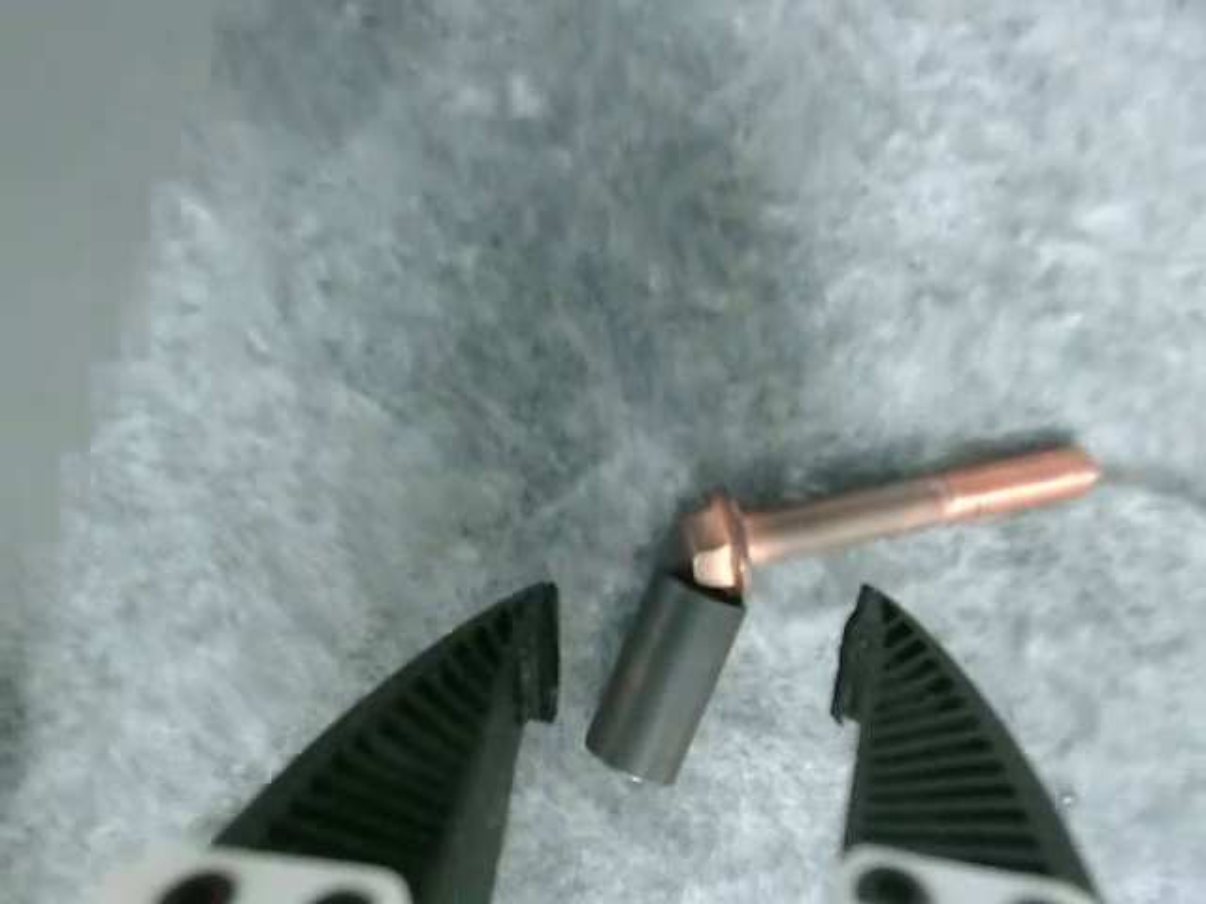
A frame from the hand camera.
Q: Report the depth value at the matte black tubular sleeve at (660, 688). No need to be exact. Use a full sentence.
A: The matte black tubular sleeve at (660, 688) lies at roughly 14 cm from the camera.
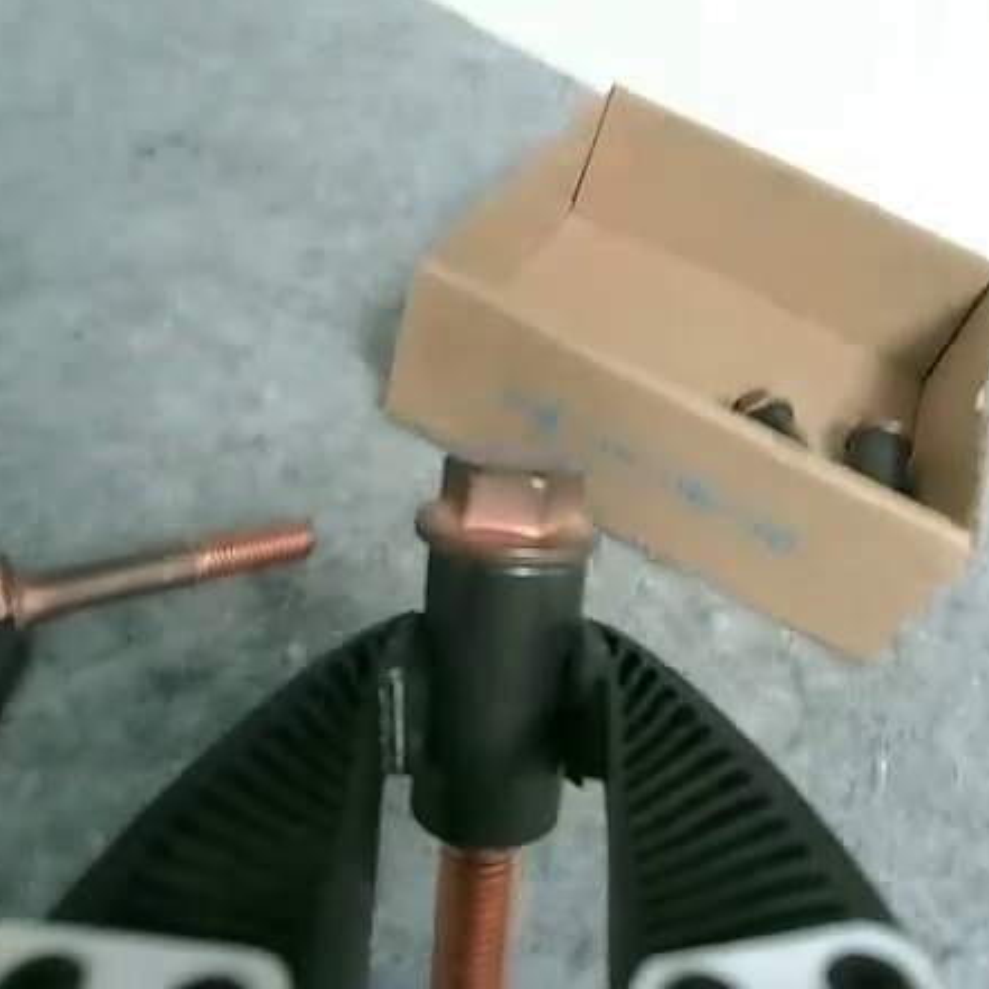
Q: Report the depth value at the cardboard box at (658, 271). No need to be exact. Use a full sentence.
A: The cardboard box at (658, 271) lies at roughly 37 cm from the camera.
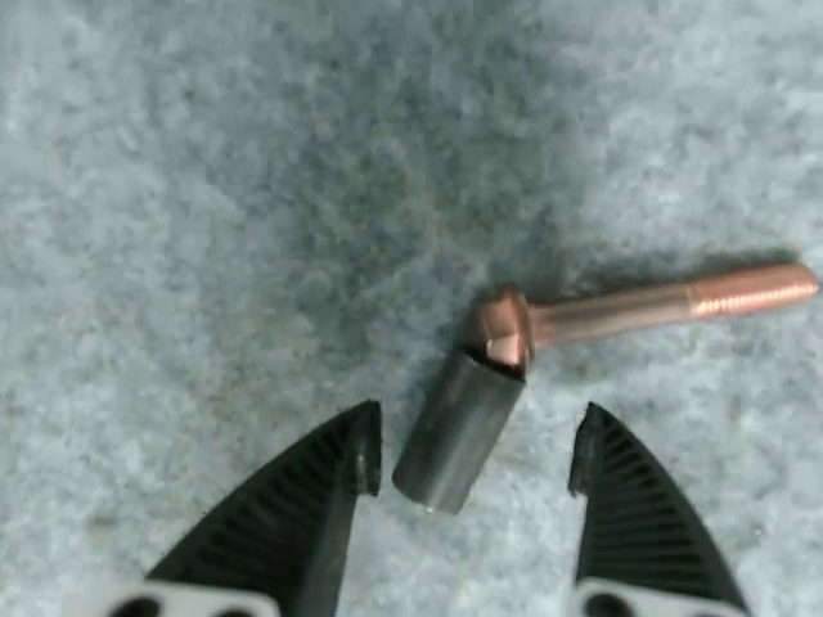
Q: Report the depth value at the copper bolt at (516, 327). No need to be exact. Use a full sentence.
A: The copper bolt at (516, 327) lies at roughly 12 cm from the camera.
